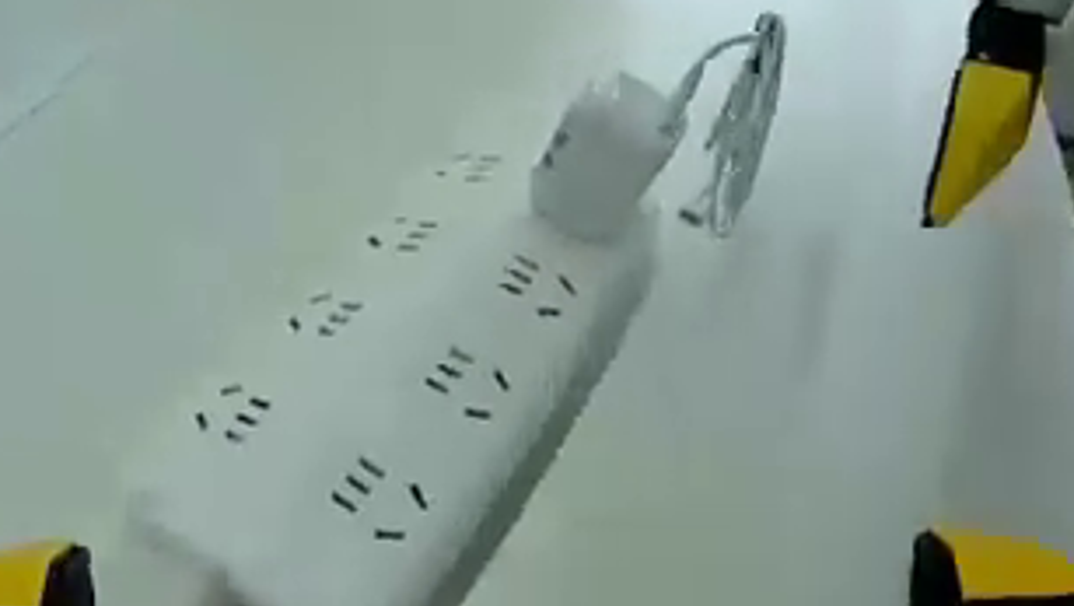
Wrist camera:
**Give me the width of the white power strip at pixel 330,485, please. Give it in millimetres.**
about 83 millimetres

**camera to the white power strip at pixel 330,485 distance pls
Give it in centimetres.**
about 17.5 centimetres

